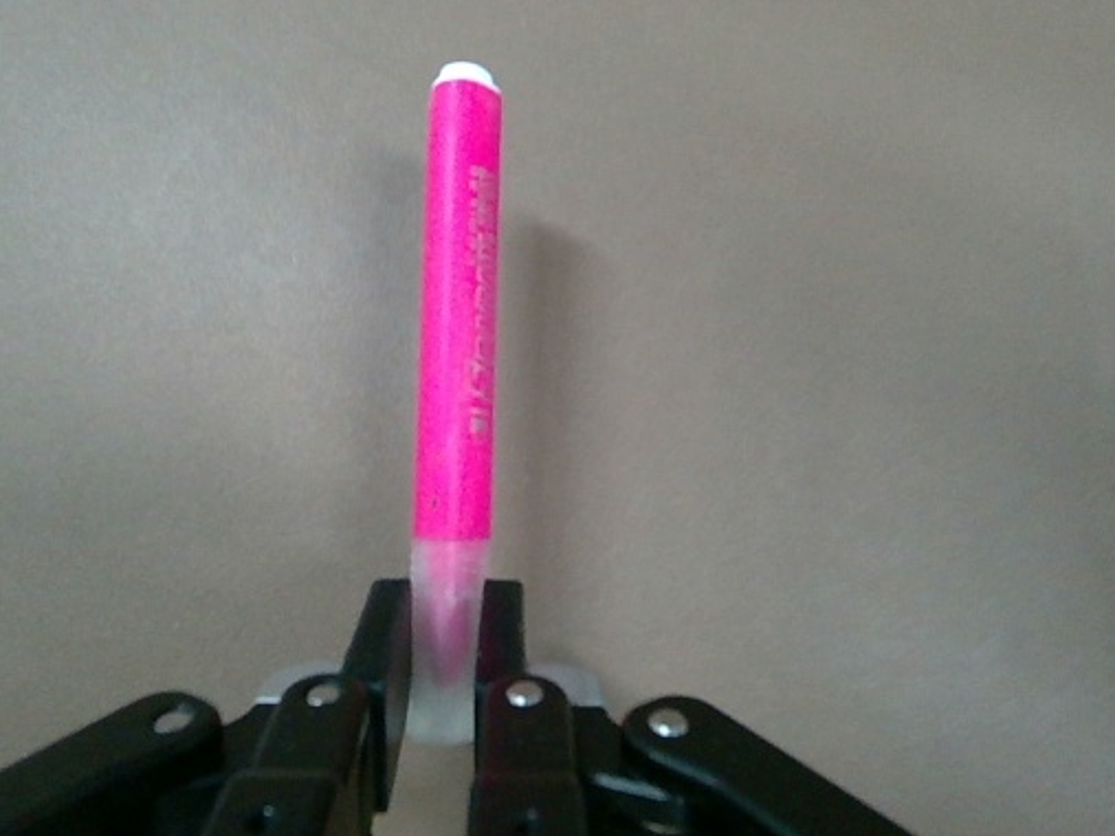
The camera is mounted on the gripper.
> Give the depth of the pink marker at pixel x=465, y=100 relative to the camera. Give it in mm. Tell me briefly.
The pink marker at pixel x=465, y=100 has a depth from the camera of 168 millimetres.
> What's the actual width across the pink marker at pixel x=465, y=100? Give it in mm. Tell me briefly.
The pink marker at pixel x=465, y=100 is roughly 14 millimetres across.
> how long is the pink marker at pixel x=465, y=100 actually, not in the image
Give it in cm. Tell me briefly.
Measured end to end, the pink marker at pixel x=465, y=100 is approximately 13.0 centimetres.
